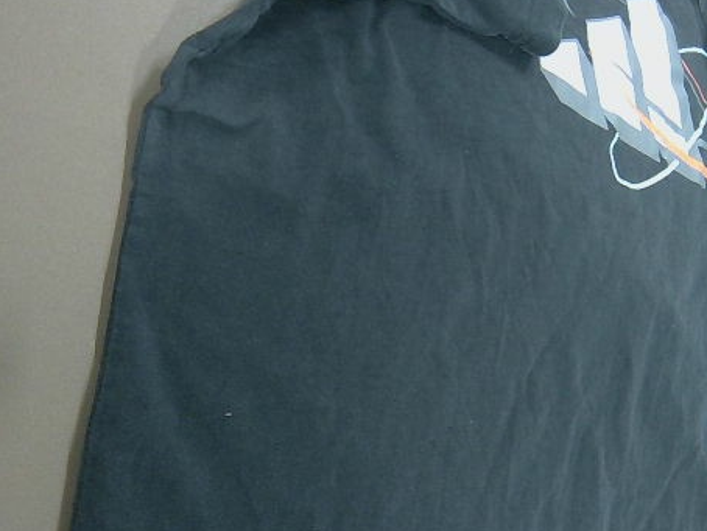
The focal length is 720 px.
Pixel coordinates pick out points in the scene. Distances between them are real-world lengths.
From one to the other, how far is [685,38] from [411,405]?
0.34m

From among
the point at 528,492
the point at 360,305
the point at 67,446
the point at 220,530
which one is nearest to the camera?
the point at 67,446

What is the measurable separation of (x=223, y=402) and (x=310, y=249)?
70 millimetres

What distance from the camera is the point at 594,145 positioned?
40.9cm

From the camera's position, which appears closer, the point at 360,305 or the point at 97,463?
the point at 97,463

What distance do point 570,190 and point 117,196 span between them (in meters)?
0.24

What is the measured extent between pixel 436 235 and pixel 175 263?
12.4cm

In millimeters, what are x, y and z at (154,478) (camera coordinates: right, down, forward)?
(-66, 71, 243)

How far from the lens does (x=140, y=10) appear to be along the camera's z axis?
269 mm

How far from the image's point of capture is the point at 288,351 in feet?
0.92

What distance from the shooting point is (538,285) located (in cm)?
36.4

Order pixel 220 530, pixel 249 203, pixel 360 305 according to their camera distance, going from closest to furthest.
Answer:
pixel 220 530, pixel 249 203, pixel 360 305

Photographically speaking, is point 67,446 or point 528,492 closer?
point 67,446

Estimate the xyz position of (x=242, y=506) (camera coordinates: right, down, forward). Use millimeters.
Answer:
(-40, 87, 258)

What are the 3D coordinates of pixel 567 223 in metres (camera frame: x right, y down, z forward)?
(0.115, -0.023, 0.384)

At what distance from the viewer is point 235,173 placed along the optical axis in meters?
0.28

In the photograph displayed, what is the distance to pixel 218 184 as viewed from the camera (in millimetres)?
274

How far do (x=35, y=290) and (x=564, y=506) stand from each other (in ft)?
0.86

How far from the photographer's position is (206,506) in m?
0.25

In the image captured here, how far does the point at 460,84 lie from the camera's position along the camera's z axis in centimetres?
35.4

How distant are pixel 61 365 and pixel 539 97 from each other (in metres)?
0.28

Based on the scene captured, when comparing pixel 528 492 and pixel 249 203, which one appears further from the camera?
pixel 528 492

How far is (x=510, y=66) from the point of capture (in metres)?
0.38
